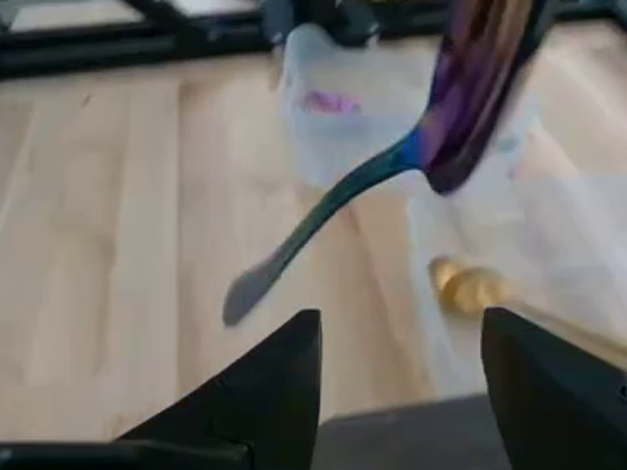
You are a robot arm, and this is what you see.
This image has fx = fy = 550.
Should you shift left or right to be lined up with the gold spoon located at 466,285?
Right.
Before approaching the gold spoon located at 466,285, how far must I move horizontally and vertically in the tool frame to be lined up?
0.06 metres to the right, then 0.11 metres down.
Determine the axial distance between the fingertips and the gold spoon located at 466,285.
0.24 metres.
